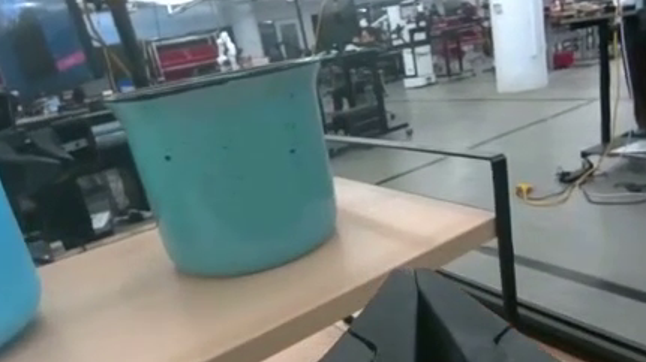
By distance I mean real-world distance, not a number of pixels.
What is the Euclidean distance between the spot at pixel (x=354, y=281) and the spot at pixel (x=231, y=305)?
Best guess: 0.06 metres.
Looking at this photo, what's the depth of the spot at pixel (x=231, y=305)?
Estimated at 0.22 metres.
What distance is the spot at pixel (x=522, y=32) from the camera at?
4.74 metres.
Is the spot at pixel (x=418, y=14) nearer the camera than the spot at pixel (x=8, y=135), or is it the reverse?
Going with the spot at pixel (x=8, y=135).
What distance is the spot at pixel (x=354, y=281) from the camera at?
Close to 0.22 metres.
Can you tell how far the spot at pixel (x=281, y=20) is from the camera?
About 4.78 metres from the camera.
